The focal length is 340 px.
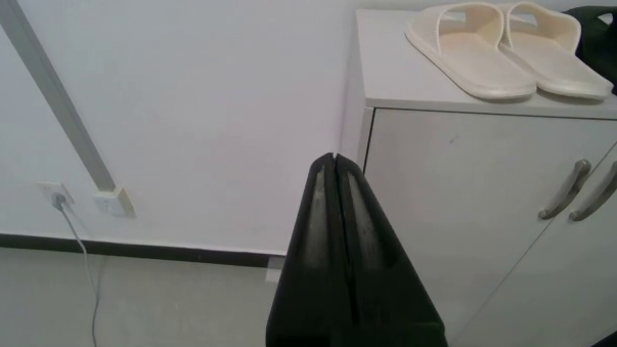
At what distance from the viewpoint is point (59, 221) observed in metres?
0.811

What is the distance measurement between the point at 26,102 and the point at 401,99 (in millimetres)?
649

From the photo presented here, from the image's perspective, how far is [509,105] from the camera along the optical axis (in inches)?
10.04

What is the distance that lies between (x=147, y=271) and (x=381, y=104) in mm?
827

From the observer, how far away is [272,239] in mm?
808

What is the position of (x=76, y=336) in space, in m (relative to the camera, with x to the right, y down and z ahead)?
(-0.546, 0.382, 0.760)

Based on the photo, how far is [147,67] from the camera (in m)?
0.517

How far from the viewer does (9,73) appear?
530 mm

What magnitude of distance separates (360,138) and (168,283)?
0.757 meters

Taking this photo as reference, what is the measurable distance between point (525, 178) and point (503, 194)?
0.082ft

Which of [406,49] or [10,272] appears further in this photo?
[10,272]

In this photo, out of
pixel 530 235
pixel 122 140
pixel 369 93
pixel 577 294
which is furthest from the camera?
pixel 122 140

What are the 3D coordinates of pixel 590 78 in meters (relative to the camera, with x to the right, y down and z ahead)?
(0.220, -0.074, 0.257)

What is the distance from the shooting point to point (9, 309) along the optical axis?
79.9 cm

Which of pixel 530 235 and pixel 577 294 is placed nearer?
pixel 530 235

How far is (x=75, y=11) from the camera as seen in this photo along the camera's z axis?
46.5 cm

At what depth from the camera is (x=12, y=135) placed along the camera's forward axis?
0.625 m

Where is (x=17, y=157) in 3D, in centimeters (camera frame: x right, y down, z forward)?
(-59.2, -3.3, 66.6)

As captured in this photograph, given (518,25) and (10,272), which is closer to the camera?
(518,25)

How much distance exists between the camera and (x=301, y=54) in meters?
0.492

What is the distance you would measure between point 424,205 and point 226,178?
442mm

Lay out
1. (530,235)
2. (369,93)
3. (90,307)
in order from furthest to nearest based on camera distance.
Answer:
(90,307) → (530,235) → (369,93)

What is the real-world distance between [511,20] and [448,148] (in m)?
0.142
